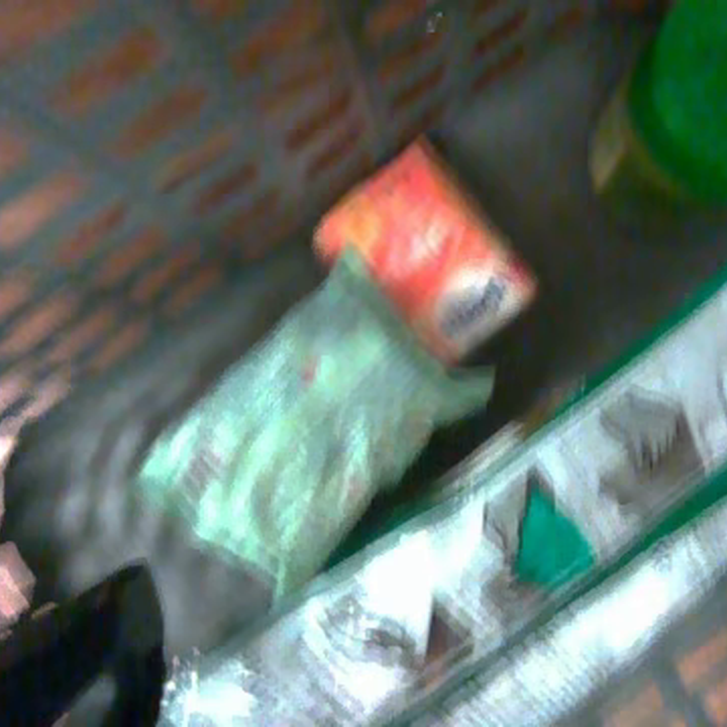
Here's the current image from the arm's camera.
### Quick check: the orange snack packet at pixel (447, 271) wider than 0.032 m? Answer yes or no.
yes

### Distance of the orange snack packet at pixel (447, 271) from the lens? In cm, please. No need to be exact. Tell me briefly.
Looking through the camera, the orange snack packet at pixel (447, 271) is about 25 cm away.

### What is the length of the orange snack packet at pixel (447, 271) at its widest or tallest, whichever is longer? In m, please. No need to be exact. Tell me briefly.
Measured end to end, the orange snack packet at pixel (447, 271) is approximately 0.08 m.

